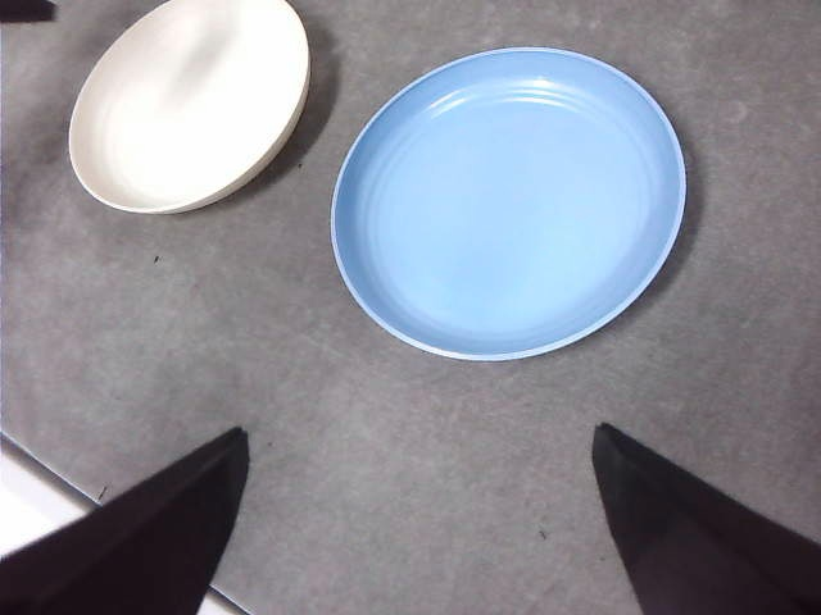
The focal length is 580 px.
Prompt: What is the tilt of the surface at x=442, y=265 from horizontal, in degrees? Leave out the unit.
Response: 2

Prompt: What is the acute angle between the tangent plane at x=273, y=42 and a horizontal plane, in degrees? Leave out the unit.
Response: 26

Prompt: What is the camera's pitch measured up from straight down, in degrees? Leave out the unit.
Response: 26

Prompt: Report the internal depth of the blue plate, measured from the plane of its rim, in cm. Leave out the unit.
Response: 2.1

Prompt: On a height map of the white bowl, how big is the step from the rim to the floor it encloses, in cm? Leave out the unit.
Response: 2.2

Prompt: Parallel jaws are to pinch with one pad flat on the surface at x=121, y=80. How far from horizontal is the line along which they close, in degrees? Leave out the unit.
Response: 61

